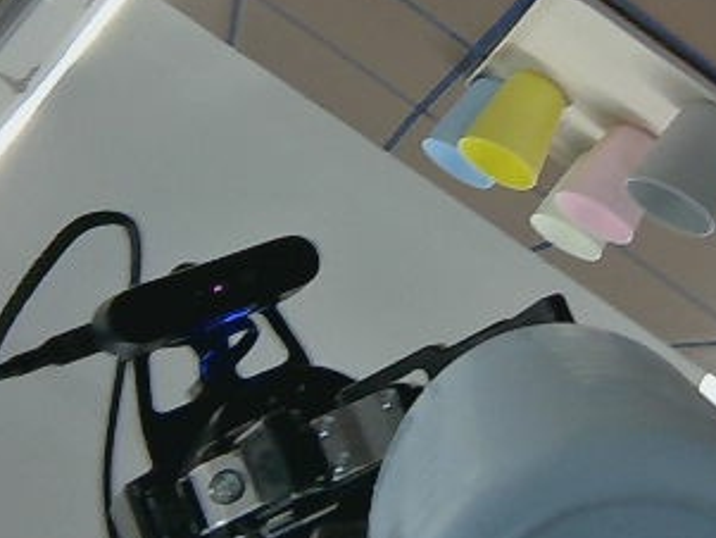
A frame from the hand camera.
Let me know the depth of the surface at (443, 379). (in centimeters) 18.0 centimeters
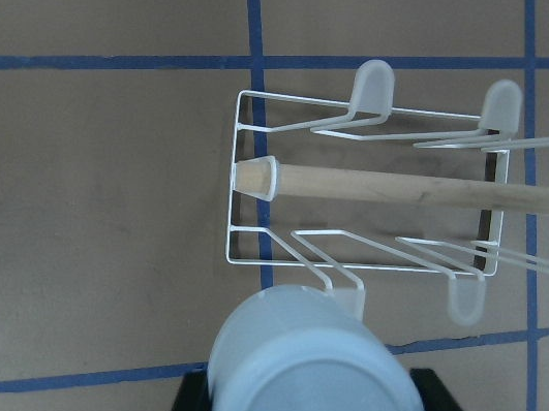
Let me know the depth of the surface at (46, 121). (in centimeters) 35.2 centimeters
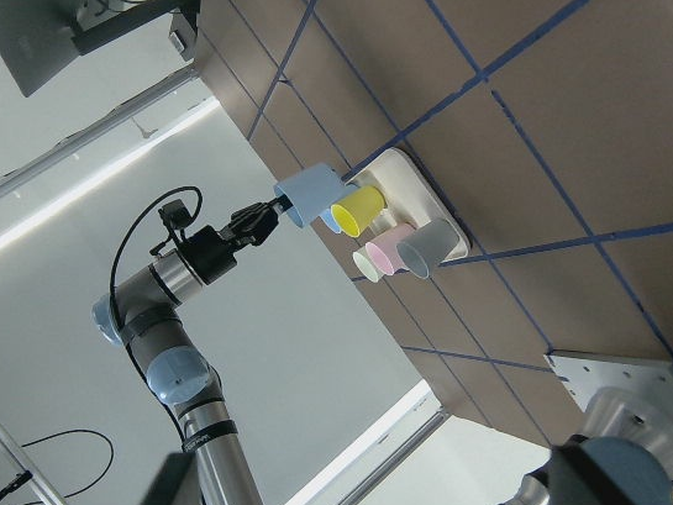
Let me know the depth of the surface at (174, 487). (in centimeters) 12.6 centimeters
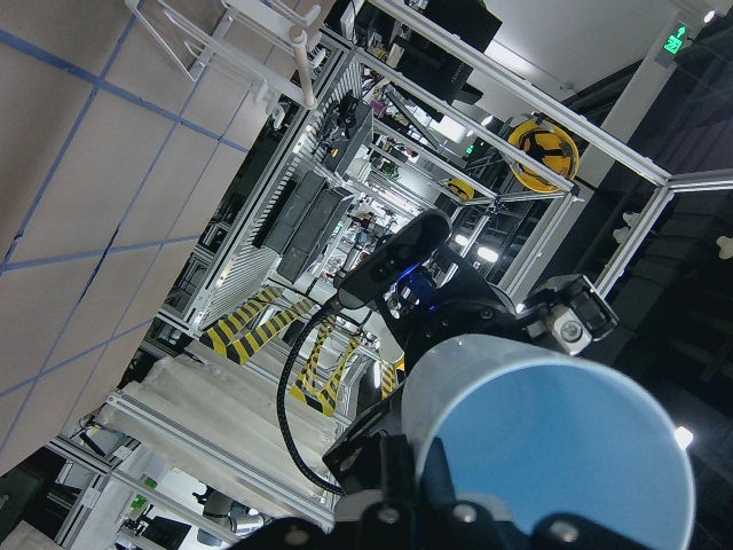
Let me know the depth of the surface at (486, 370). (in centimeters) 15.2 centimeters
